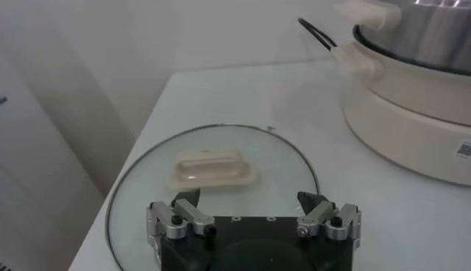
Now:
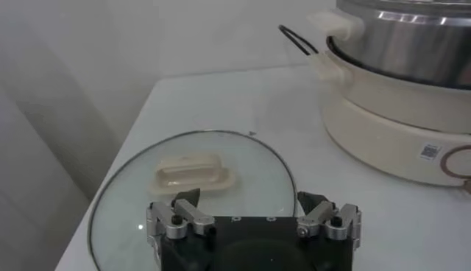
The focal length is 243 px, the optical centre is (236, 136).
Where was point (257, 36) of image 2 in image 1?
[276, 30]
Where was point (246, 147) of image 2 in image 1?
[266, 142]
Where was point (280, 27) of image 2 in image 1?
[300, 20]
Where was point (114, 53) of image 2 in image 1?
[131, 46]
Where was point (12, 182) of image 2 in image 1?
[31, 173]
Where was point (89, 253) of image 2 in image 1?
[107, 245]
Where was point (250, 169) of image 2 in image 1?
[270, 164]
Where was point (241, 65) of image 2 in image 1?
[257, 60]
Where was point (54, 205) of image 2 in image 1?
[70, 197]
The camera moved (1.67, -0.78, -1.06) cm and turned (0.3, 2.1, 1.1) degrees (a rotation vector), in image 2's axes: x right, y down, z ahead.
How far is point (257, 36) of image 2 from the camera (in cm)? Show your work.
Same point in image 1: (276, 30)
Lens distortion: small
Corrected for the turn = (276, 30) rotated by (-0.3, -2.1, -1.1) degrees = (265, 31)
Shift in x = 265 - 257 = 8 px, too small to triangulate
Estimated depth ≈ 60.9 cm
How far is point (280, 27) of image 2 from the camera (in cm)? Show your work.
Same point in image 1: (300, 20)
Lens distortion: small
Corrected for the turn = (300, 20) rotated by (-0.3, -2.1, -1.1) degrees = (288, 21)
Shift in x = 288 - 280 = 8 px, too small to triangulate
Estimated depth ≈ 58.4 cm
